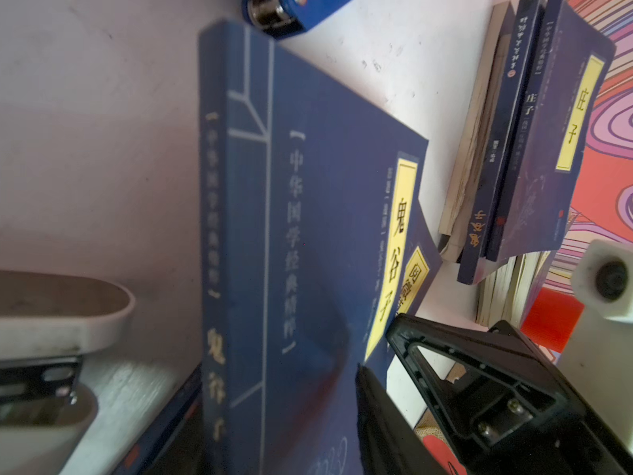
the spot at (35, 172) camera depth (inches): 2.4
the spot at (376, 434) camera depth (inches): 3.0
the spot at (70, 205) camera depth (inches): 2.7
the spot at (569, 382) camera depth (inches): 6.3
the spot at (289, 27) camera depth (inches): 3.3
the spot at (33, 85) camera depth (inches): 2.3
